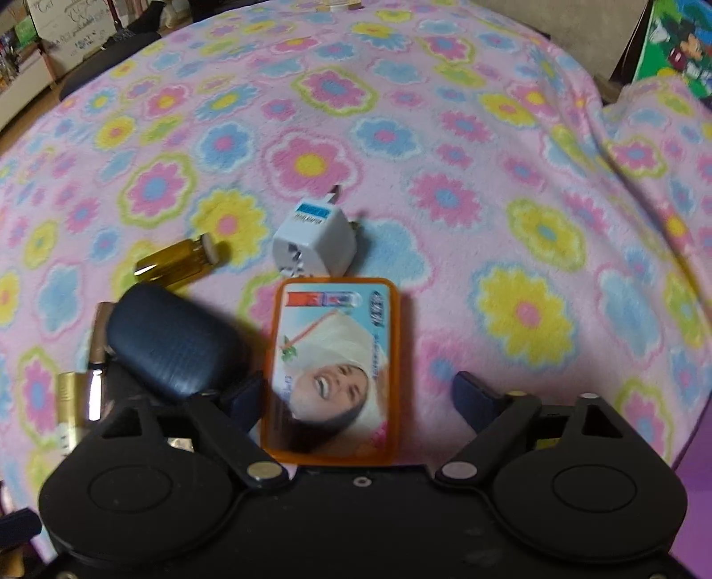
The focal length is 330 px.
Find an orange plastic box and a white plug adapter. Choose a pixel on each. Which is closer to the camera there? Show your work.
Orange plastic box: pixel (332, 370), depth ≈ 12.1 cm
White plug adapter: pixel (314, 238), depth ≈ 14.7 cm
Compare the depths: 12.1 < 14.7
Answer: orange plastic box
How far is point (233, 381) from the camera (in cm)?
13.8
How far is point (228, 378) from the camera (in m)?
0.136
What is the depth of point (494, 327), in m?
0.165
